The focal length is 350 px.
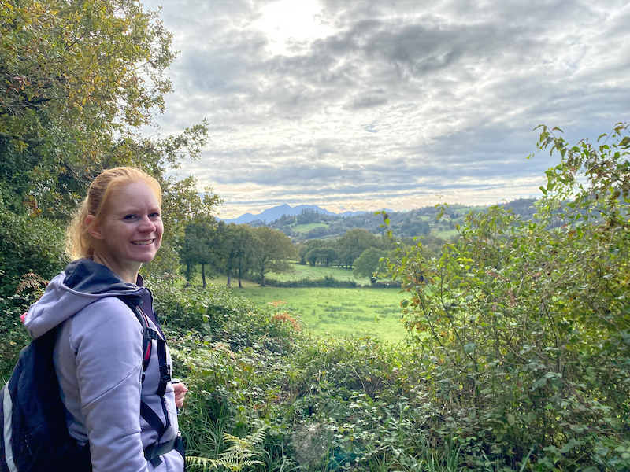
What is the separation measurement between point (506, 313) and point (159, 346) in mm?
3010

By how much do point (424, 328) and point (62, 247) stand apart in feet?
20.3

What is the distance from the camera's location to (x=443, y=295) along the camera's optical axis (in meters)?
3.85

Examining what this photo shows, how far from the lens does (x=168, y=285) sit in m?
8.49

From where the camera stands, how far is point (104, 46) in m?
7.39

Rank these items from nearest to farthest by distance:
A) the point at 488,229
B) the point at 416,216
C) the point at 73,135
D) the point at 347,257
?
the point at 488,229 → the point at 73,135 → the point at 416,216 → the point at 347,257

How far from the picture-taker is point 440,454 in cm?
319

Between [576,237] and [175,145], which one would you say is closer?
[576,237]

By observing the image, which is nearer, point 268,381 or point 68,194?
point 268,381

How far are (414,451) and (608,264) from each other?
2.35 metres

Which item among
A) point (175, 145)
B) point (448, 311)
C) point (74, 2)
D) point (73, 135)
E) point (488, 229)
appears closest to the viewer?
point (448, 311)

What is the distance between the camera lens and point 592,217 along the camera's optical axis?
3.10 metres

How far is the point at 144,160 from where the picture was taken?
36.5 ft

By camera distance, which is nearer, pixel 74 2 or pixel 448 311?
pixel 448 311

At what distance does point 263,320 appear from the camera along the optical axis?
8453 mm

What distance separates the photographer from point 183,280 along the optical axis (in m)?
9.85

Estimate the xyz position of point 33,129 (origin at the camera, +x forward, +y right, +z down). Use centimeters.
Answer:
(632, -506, -192)

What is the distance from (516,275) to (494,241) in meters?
0.99

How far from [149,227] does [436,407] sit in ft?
11.4

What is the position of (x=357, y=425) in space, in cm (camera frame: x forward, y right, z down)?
(359, 43, 195)

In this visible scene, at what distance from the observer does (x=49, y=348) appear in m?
1.29

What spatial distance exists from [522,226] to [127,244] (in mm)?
4333

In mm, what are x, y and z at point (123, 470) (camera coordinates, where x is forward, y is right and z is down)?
(1158, -632, 773)
